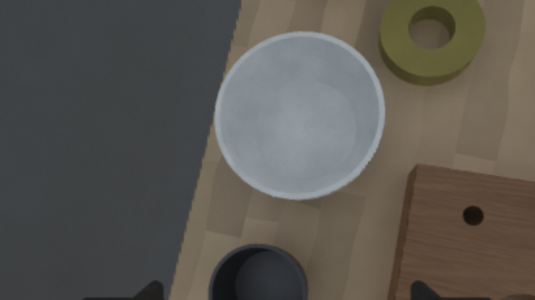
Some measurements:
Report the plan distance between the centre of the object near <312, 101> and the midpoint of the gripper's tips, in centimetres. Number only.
10.5
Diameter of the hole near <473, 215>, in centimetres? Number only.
1.2
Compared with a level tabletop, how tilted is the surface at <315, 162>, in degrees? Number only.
0
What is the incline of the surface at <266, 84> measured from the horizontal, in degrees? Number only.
57
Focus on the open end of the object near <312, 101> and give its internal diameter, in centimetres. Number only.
10.5
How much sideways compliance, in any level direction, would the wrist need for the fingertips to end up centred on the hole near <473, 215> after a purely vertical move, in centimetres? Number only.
10.3
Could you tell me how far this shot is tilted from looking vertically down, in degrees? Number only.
16
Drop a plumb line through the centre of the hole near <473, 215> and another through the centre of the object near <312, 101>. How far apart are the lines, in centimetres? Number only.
12.5
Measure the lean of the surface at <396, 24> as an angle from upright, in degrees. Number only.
90
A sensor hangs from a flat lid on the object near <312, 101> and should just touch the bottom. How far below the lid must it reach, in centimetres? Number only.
4.4
